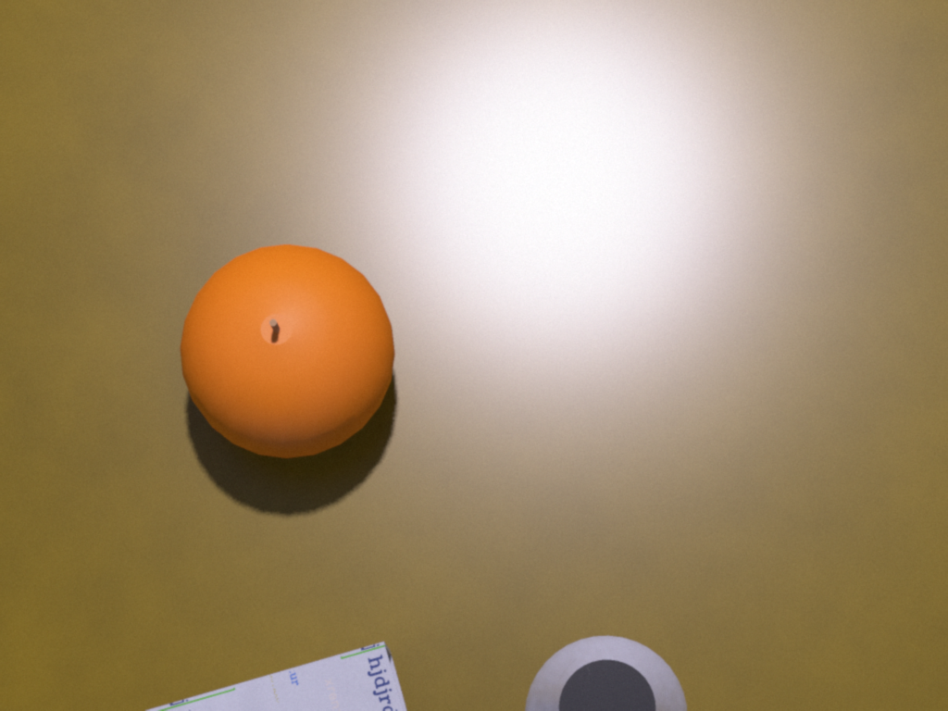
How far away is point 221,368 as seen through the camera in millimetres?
881

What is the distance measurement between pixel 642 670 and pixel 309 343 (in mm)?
163

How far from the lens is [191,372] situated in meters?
0.894

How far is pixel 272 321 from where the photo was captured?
2.844ft

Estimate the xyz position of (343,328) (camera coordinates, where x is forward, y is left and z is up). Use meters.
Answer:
(0.882, 0.045, 0.009)

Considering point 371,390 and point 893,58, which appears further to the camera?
point 893,58

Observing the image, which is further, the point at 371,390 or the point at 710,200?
the point at 710,200

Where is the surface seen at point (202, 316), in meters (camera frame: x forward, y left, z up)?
(0.889, 0.094, 0.014)

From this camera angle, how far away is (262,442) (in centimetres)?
89.3

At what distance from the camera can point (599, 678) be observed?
2.604ft

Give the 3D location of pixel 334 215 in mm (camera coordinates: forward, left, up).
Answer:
(957, 52, 52)

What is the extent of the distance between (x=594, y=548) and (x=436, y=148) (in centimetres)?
16.2

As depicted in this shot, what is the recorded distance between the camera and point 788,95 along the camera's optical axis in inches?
37.79

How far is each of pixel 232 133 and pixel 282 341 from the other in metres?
0.122

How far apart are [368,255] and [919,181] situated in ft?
0.676

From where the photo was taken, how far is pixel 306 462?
938 mm

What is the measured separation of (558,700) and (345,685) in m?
0.107

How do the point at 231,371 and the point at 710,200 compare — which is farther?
the point at 710,200

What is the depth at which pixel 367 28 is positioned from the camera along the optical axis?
3.189 ft

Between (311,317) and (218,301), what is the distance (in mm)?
34

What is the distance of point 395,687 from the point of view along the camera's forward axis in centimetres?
88.9
